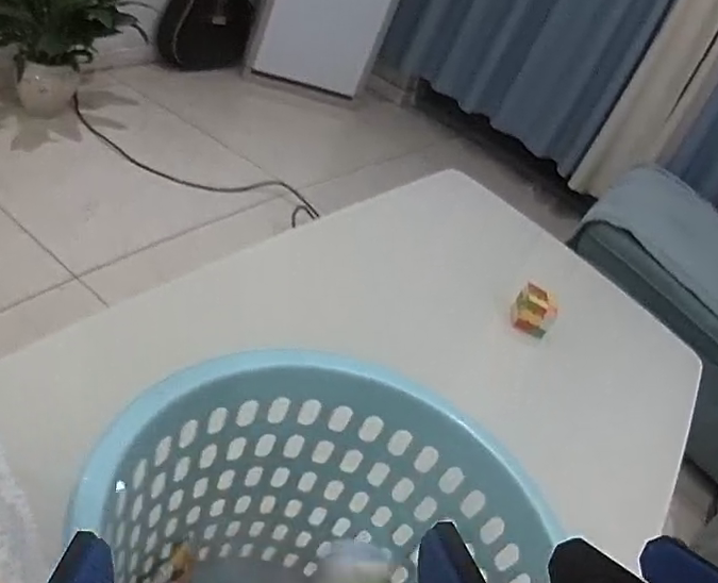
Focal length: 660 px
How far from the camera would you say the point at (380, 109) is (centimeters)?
About 270.9 cm

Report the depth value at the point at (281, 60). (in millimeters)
About 2443 mm

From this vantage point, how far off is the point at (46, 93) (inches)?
About 64.9 in

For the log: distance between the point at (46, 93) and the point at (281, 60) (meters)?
About 1.034 m

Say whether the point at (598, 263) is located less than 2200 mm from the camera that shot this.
Yep

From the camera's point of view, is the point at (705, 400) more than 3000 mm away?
Nope

